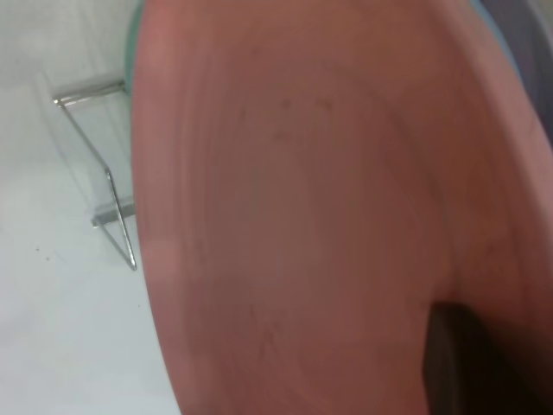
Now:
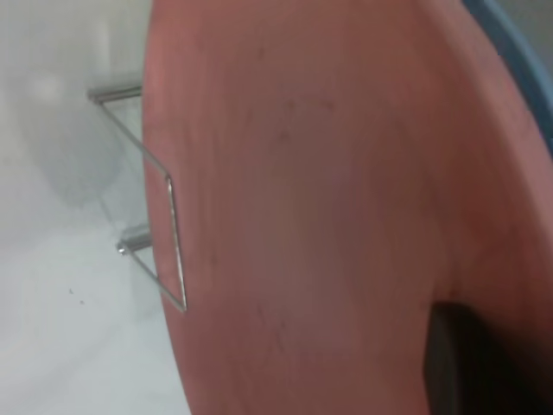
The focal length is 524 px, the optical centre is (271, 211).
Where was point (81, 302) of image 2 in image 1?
[44, 260]
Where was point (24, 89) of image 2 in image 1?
out of view
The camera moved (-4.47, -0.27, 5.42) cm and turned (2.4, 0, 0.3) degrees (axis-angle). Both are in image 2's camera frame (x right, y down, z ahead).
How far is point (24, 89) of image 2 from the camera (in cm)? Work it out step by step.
In image 1: out of view, so can't triangulate
Depth by eye ~ 25.6 cm
